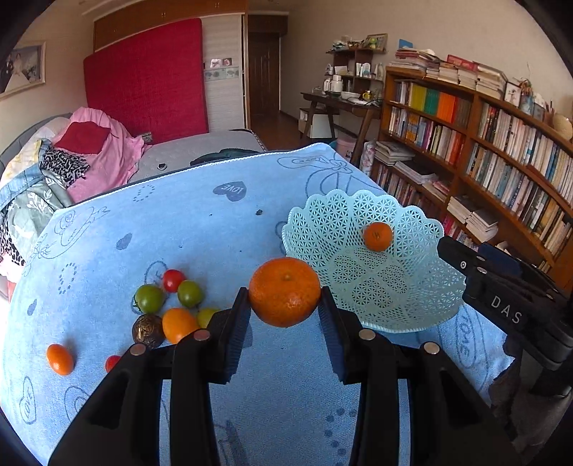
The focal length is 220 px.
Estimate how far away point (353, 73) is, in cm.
170.7
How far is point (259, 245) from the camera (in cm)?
29.3
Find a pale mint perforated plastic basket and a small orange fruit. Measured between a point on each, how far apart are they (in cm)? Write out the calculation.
Pale mint perforated plastic basket: pixel (403, 288), depth ~ 22.9 cm
Small orange fruit: pixel (285, 285), depth ~ 10.3 cm
Difference in the image plane ~ 14.5 cm
Depth difference = 22.9 - 10.3 = 12.6 cm
Straight-line distance = sqrt(difference in the image plane**2 + depth difference**2) = sqrt(14.5**2 + 12.6**2) = 19.2 cm
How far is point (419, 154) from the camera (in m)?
1.429
